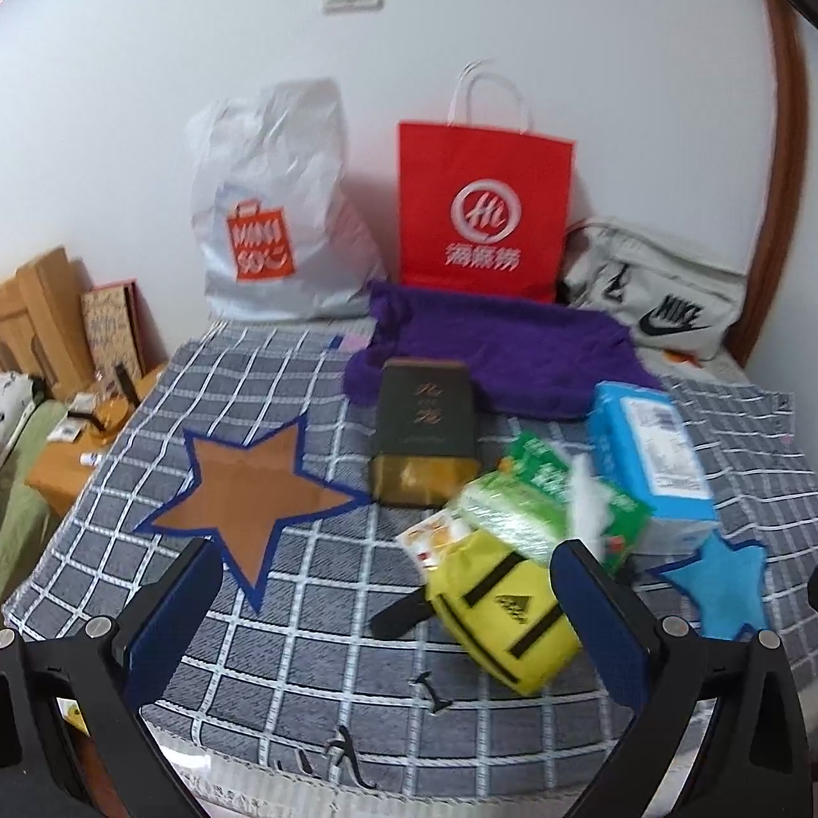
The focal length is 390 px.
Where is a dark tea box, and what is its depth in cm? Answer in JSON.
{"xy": [426, 434], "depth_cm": 28.1}
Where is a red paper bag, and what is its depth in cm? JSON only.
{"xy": [483, 204], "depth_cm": 43.3}
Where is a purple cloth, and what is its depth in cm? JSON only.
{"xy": [496, 357], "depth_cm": 45.7}
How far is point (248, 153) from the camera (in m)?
0.337
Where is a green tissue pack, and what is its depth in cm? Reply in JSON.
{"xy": [548, 505], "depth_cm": 22.6}
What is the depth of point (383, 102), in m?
0.433
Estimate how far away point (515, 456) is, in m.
0.296
